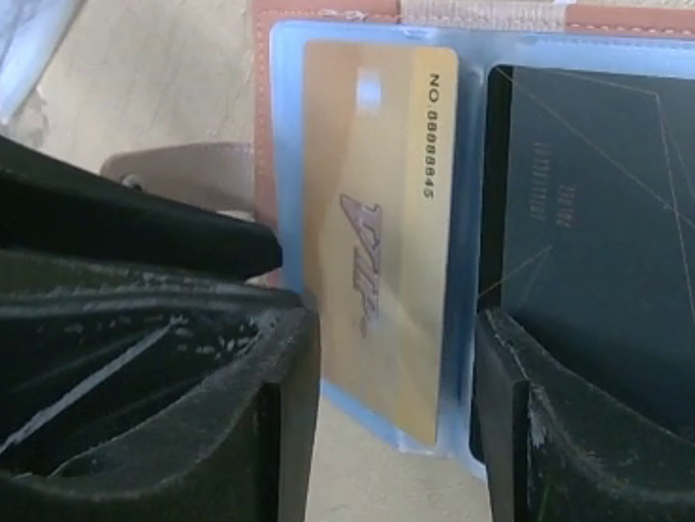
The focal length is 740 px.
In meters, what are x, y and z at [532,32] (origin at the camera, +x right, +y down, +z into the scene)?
(0.034, -0.041, 0.131)

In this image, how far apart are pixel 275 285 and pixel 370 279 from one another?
0.045 metres

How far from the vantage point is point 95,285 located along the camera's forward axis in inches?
6.02

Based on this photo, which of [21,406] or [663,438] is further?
[21,406]

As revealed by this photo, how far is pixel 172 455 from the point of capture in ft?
0.257

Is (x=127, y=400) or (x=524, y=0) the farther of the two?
(x=127, y=400)

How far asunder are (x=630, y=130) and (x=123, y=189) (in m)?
0.120

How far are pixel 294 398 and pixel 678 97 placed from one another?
75 mm

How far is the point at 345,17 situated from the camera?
0.172 m

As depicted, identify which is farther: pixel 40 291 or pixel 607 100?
pixel 40 291

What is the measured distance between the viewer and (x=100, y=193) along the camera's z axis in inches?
6.97

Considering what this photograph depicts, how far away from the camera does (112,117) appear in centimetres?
29.8

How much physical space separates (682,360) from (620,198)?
1.12 inches

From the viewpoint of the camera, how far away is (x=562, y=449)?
7.7 centimetres

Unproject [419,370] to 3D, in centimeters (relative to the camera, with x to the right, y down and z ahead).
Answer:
(1.6, 2.4, 16.1)

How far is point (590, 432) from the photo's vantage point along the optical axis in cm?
8.3

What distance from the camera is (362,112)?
6.38 inches

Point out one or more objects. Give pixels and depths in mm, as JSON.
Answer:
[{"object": "black card", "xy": [616, 234], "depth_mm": 123}]
